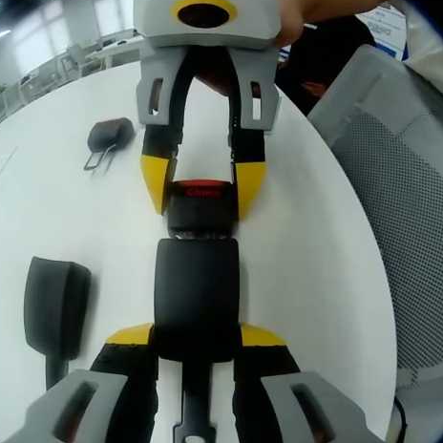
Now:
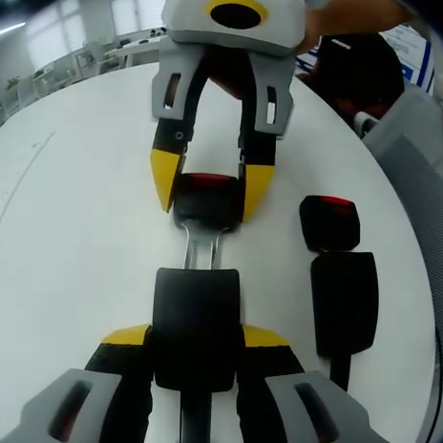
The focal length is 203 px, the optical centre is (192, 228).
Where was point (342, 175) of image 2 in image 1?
hidden
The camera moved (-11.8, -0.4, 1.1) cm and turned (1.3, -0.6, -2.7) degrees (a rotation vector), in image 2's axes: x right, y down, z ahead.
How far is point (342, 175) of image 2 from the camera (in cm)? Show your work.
In image 1: hidden, so can't triangulate
Estimated depth ≈ 19.1 cm
